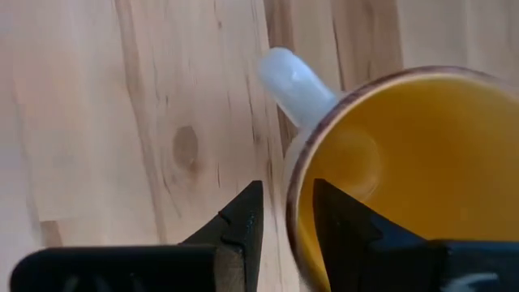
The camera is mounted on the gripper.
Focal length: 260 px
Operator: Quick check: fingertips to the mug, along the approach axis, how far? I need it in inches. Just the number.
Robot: 1.3
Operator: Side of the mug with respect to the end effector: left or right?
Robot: right
